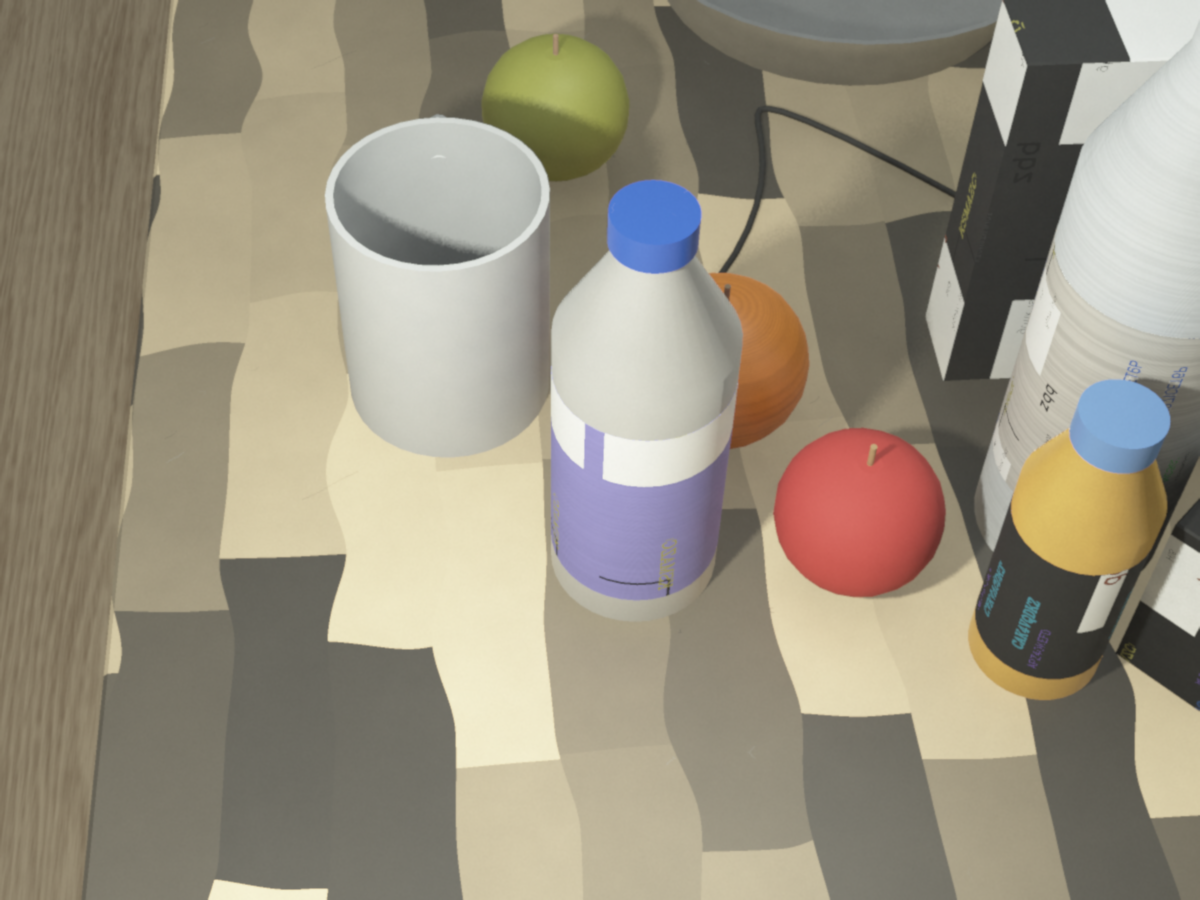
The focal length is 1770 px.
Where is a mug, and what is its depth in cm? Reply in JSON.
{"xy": [443, 323], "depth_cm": 67.8}
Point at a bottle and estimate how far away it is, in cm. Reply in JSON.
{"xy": [1073, 544], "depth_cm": 60.0}
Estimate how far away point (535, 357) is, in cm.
72.7
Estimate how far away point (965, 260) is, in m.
0.731
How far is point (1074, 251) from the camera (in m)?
0.596
